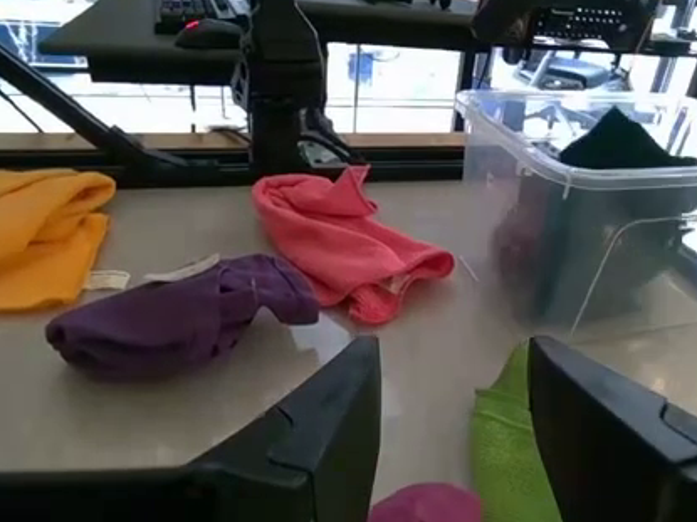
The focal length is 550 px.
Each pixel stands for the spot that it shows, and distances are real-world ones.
How far does the spot at (x=450, y=509) sit from the spot at (x=261, y=151)? 45.9 cm.
How far back from the lens is the spot at (x=632, y=128)? 39.5 cm.
How far away from the viewer does the spot at (x=667, y=284) sit? 40.0 cm.
Is the spot at (x=261, y=151) nearer to the camera than the spot at (x=190, y=440), or the other way round? The spot at (x=190, y=440).
How far is the spot at (x=518, y=333) away from the spot at (x=632, y=128)? 17.8 cm.
